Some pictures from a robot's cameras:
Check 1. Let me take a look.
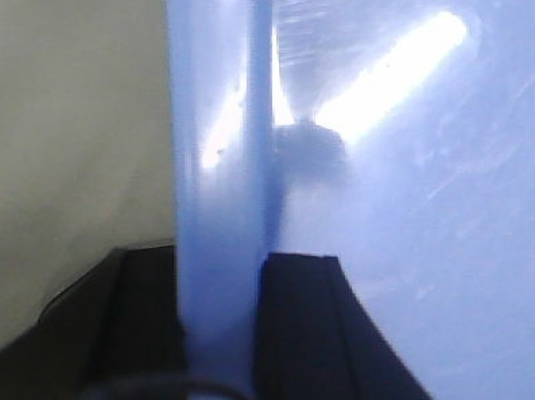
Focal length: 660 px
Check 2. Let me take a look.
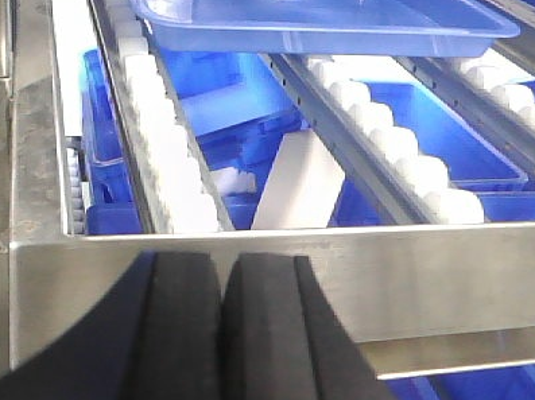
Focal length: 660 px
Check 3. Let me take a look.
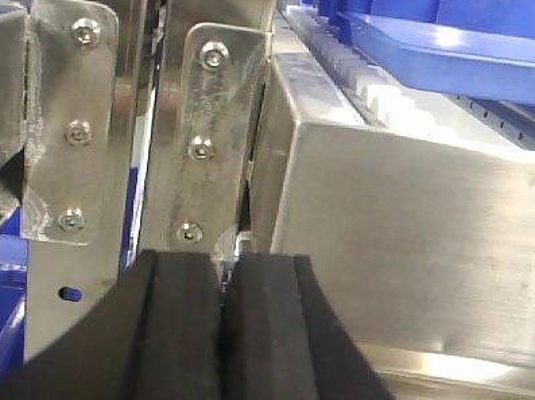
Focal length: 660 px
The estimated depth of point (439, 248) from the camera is 21.3 cm.
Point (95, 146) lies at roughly 31.3 cm from the camera.
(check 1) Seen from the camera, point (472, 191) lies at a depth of 16.0 cm.
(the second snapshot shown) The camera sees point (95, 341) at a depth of 8.4 cm.
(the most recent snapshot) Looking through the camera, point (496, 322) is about 22.4 cm away.
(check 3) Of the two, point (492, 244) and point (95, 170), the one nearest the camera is point (492, 244).
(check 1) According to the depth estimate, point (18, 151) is 96.9 cm from the camera.
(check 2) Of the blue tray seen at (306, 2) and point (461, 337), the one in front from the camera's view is point (461, 337).
